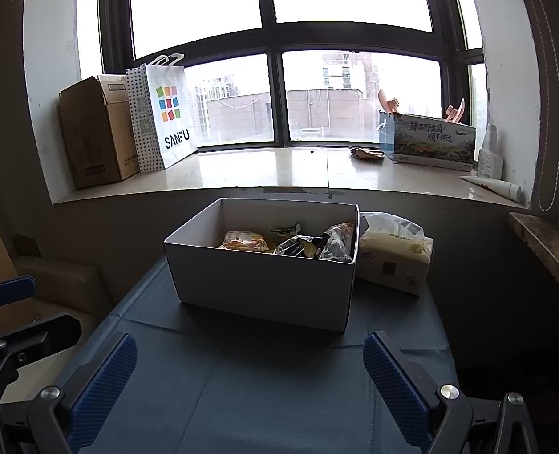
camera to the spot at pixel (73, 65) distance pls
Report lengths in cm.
72.3 centimeters
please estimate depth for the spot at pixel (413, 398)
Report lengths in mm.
64 millimeters
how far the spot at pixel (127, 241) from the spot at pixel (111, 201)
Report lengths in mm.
134 millimeters
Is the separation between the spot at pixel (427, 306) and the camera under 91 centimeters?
yes
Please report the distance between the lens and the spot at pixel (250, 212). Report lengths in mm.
571 millimeters
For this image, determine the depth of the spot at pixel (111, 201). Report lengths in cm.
67.9 centimeters
